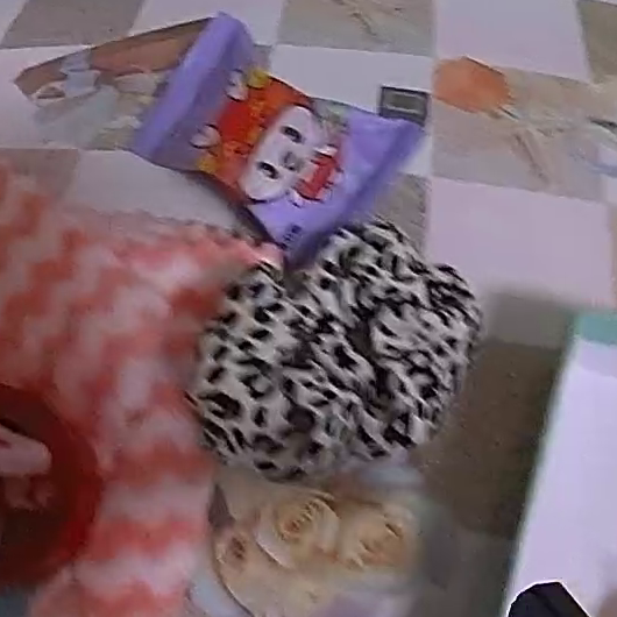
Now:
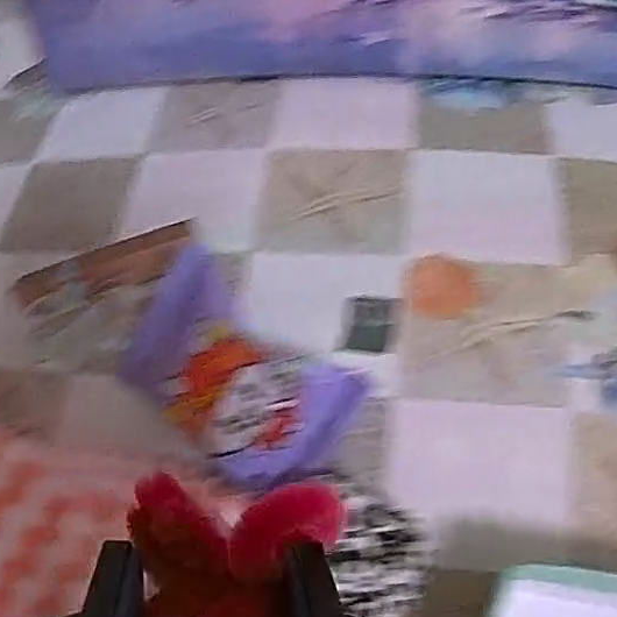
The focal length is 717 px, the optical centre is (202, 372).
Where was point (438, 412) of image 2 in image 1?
[475, 193]
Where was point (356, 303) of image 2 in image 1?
[387, 91]
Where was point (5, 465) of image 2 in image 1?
[16, 195]
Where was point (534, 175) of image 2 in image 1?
[558, 7]
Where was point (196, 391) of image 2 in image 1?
[231, 138]
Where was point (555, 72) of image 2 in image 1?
out of view
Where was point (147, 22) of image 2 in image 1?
out of view
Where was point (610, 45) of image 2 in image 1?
out of view
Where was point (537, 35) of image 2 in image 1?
out of view
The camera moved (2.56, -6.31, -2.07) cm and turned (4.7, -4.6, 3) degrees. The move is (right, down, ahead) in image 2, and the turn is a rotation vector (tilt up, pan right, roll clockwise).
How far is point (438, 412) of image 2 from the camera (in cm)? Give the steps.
In image 1: (475, 193)
Lens distortion: too large to triangulate
Depth by eye ~ 24.7 cm
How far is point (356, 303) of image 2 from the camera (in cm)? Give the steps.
In image 1: (387, 91)
Lens distortion: too large to triangulate
Depth by eye ~ 27.6 cm
